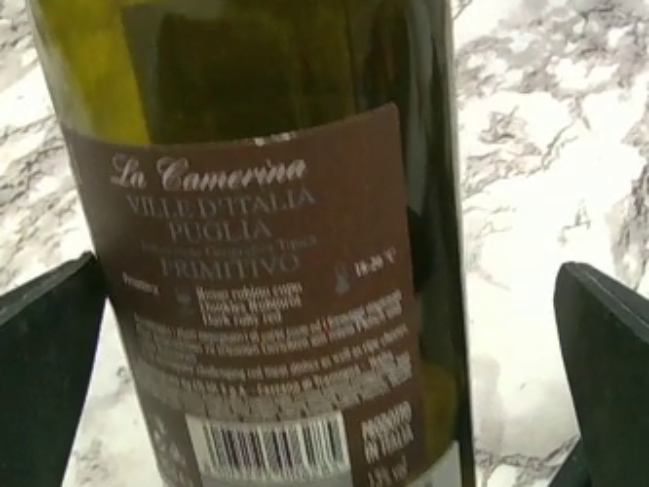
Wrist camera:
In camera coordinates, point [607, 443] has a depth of 0.121 metres.
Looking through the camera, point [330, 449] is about 0.139 metres away.
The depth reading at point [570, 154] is 0.415 metres.
